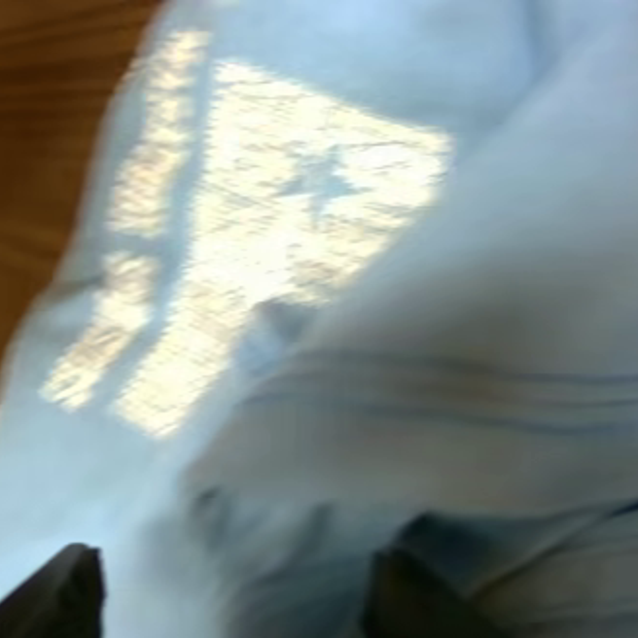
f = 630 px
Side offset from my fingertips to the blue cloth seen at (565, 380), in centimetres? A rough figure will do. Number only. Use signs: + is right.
6
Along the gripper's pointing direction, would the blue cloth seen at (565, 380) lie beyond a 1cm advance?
Yes
